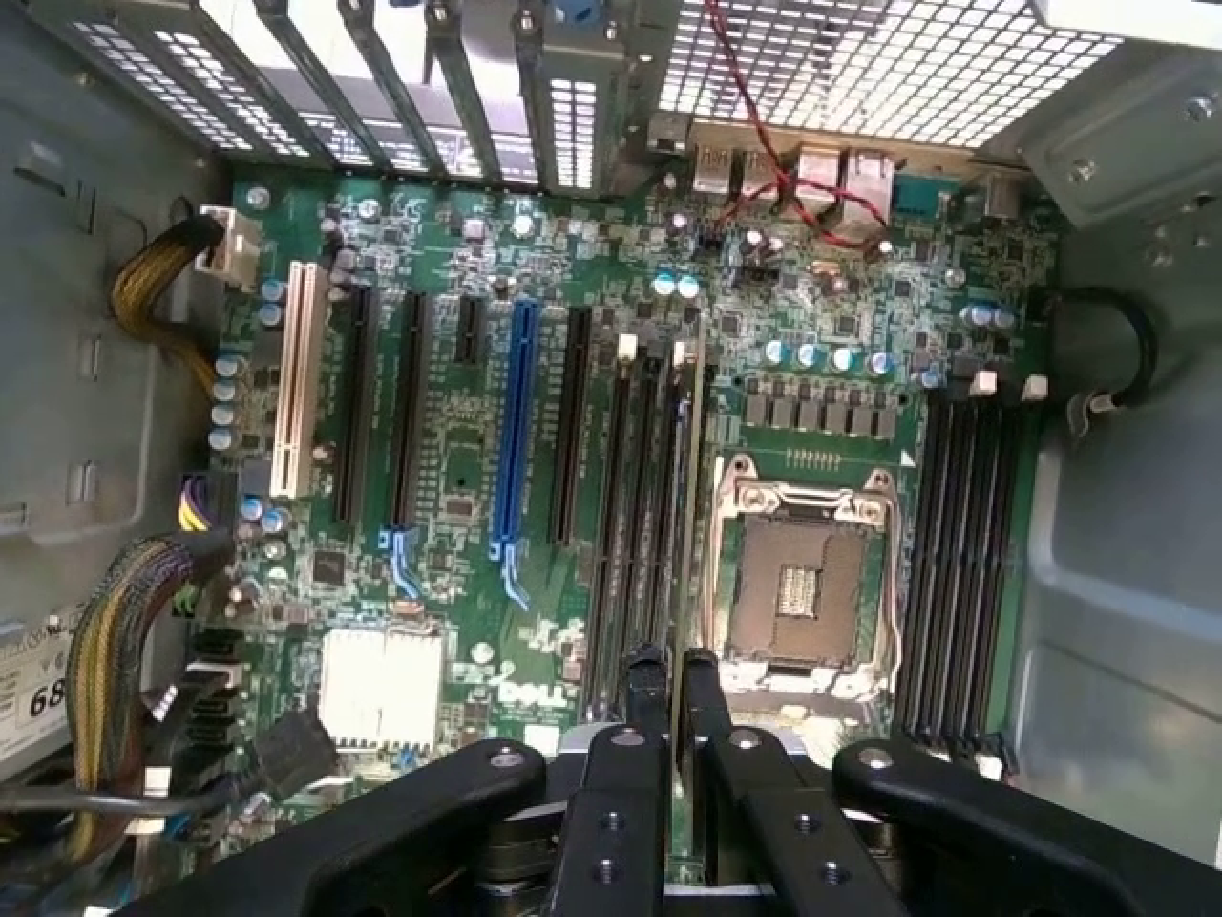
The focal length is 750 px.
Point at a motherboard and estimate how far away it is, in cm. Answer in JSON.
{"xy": [531, 438], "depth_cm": 29.0}
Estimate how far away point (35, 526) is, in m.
0.21
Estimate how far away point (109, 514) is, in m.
0.24
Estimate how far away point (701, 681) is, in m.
0.14
